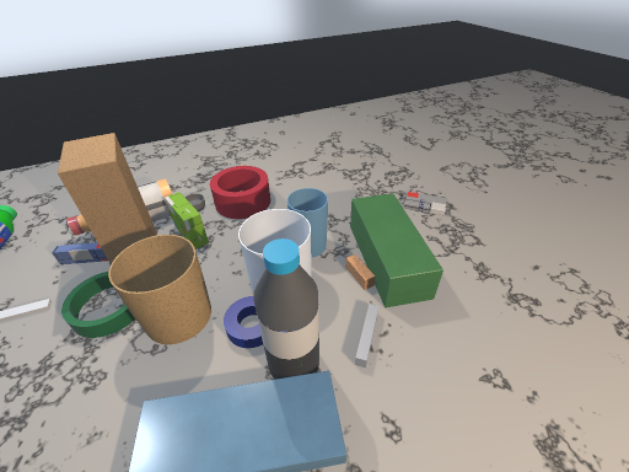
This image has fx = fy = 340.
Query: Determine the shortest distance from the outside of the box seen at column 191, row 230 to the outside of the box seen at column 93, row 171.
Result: 3.1 centimeters
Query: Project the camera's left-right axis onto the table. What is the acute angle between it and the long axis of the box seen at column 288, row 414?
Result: 9 degrees
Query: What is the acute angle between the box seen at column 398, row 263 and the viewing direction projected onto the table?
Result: 10 degrees
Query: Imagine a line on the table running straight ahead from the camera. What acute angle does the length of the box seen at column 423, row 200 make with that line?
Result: 69 degrees
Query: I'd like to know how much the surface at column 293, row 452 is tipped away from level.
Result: 0 degrees
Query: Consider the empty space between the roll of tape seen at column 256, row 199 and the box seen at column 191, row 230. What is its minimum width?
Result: 4.9 centimeters
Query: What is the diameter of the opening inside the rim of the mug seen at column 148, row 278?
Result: 8.8 centimeters
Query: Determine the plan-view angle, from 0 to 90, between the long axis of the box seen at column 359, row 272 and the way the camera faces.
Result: 27 degrees
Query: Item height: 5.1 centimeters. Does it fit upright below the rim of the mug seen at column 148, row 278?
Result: yes
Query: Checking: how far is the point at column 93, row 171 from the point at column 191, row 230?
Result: 15.5 centimeters
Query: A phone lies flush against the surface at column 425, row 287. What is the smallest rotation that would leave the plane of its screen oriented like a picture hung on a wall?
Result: 0 degrees
